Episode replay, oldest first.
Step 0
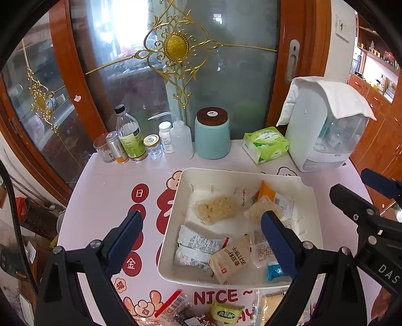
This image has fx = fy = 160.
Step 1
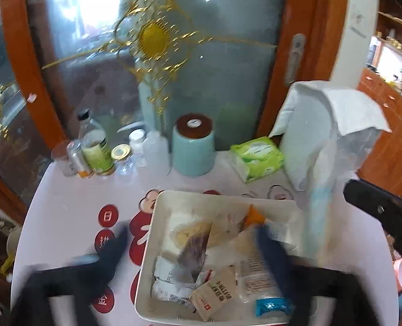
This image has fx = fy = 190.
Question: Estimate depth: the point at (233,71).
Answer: 42.8 cm.

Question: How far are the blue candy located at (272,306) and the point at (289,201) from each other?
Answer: 21.9 cm.

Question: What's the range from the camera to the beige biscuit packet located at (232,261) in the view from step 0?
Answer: 26.1 cm.

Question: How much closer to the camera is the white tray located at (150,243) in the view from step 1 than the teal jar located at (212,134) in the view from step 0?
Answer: 12.1 cm.

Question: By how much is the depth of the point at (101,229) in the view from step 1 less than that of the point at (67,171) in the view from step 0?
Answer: 35.1 cm.

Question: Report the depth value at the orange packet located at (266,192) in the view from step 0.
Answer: 32.6 cm.

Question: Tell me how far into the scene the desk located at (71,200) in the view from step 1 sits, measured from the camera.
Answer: 41.5 cm.

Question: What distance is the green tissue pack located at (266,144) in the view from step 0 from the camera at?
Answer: 42.5 cm.

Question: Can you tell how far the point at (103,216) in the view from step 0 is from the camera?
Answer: 37.2 cm.

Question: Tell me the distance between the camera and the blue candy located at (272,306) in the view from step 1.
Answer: 25.8 cm.

